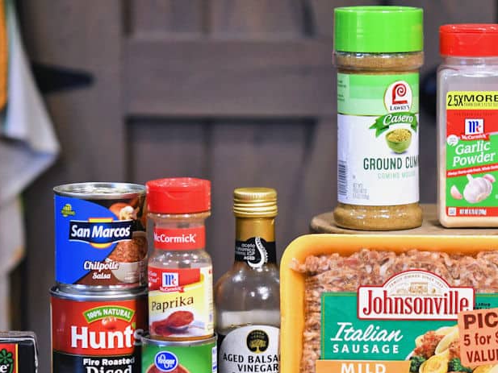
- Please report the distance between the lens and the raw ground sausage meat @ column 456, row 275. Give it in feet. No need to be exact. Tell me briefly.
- About 4 feet.
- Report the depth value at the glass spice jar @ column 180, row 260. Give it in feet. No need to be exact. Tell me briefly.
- Close to 4 feet.
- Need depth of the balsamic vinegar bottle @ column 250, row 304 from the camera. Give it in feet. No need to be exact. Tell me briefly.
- Estimated at 5 feet.
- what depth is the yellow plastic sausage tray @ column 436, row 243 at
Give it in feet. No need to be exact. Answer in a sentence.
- It's 4 feet away.
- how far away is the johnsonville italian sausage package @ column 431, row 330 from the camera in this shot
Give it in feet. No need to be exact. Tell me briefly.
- Around 4 feet.
